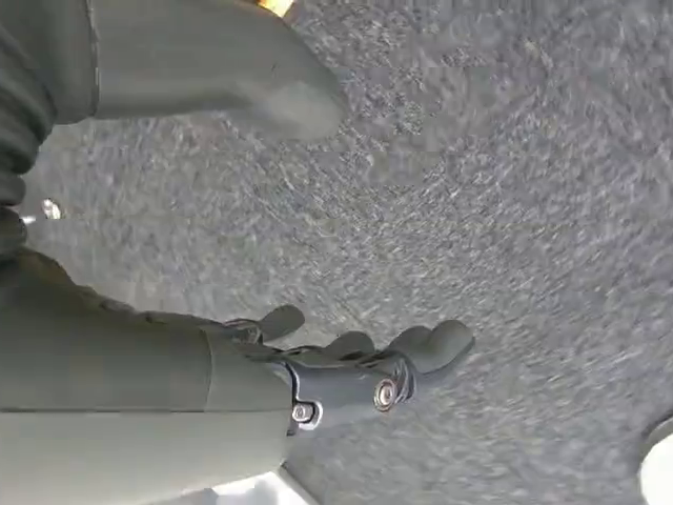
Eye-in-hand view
Q1. Say how much deeper the point at <296, 466> sits than the point at <428, 236>.
A. 45.0cm
B. 12.1cm
C. 23.4cm
A1. A.

Q2. What's the range from the camera to the point at <121, 243>?
A. 452.7cm
B. 171.5cm
C. 278.6cm
D. 105.6cm
A2. D.

Q3. Estimate how far the point at <296, 466> lies from the point at <369, 128> in the physical scene.
A. 91.6cm
B. 415.0cm
C. 250.9cm
D. 151.6cm
A3. A.

